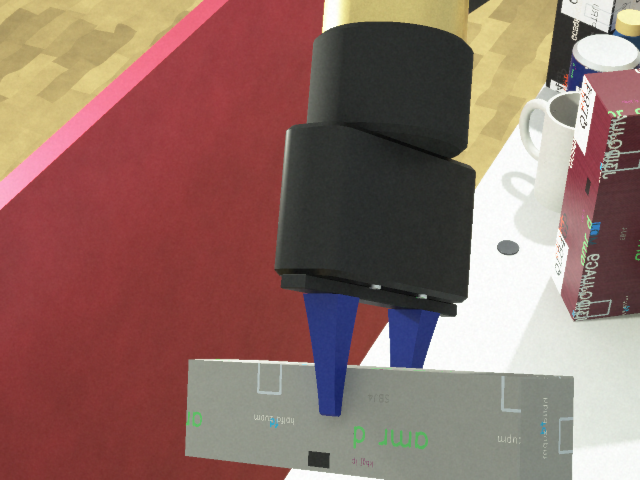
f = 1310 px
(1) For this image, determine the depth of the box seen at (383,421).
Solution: 534 mm
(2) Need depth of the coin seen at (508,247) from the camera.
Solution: 1230 mm
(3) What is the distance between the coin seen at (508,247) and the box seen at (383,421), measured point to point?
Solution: 715 mm
